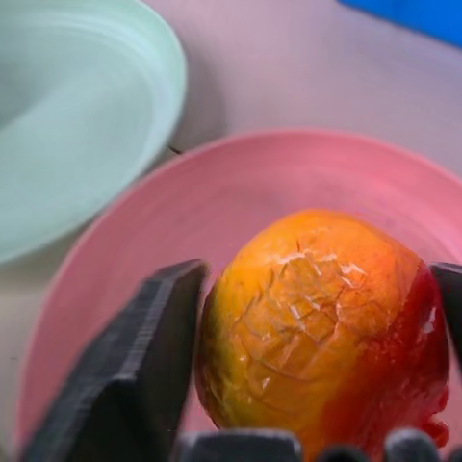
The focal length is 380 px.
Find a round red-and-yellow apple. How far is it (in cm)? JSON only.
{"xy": [322, 327], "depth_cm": 7.6}
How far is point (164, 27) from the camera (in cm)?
21.4
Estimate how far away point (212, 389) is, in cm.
8.2
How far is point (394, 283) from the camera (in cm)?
8.2
